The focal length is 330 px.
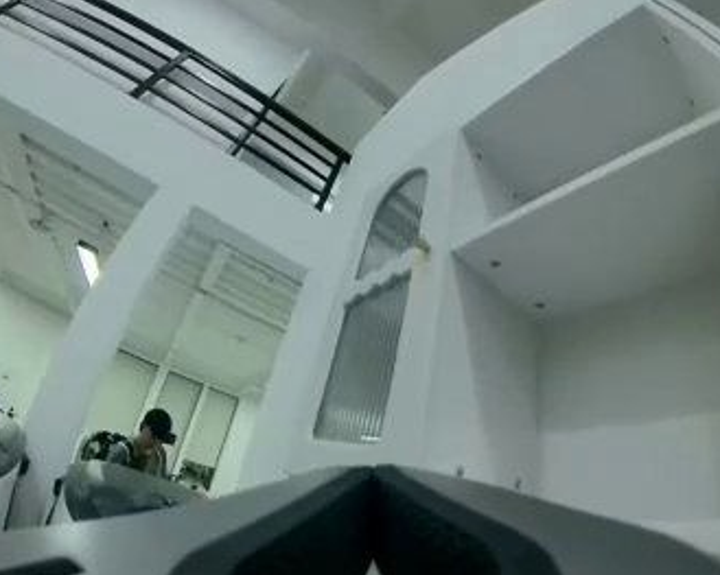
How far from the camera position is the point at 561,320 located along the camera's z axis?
0.493 metres

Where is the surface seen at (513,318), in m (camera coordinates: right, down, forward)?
(0.234, 0.046, 0.474)

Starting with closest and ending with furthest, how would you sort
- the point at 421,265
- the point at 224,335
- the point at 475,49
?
the point at 421,265 < the point at 475,49 < the point at 224,335

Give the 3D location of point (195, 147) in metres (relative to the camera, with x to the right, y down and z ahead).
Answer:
(-0.982, -0.843, 1.804)

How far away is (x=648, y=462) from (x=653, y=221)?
0.290m

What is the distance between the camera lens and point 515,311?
48.5 centimetres

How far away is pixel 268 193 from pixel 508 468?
6.507ft

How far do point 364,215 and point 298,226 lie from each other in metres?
1.371

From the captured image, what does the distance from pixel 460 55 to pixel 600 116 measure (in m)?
1.649

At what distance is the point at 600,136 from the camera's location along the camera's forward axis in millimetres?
514

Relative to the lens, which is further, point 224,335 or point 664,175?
point 224,335

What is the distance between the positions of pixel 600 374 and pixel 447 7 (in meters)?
4.926

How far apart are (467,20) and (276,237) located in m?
4.088

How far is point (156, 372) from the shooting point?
5703 millimetres

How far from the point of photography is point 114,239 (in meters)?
2.676

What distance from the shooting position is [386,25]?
383.4cm

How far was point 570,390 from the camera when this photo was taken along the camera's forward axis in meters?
0.430

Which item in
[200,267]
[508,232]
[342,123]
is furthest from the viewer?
[342,123]

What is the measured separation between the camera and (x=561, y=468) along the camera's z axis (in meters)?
0.378

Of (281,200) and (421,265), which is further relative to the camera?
(281,200)

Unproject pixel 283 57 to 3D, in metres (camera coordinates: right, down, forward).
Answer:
(-0.828, -2.457, 3.124)

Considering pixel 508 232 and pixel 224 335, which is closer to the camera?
pixel 508 232

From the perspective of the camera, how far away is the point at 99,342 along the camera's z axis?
4.161 feet
